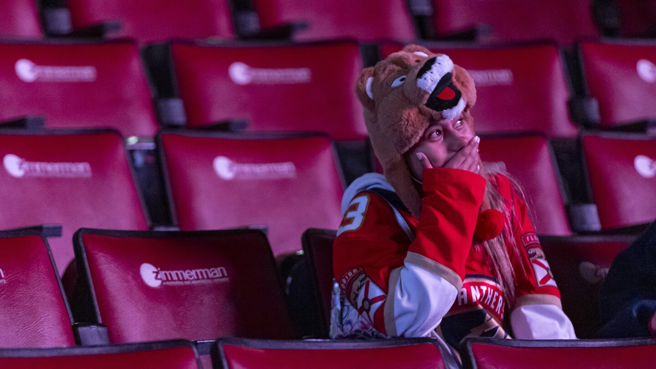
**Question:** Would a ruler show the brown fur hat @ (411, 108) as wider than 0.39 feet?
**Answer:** Yep.

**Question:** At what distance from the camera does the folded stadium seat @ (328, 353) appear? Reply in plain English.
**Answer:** The folded stadium seat @ (328, 353) sits 8.6 feet from the camera.

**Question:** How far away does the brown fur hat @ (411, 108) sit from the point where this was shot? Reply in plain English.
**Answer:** The camera sees the brown fur hat @ (411, 108) at a depth of 9.9 feet.

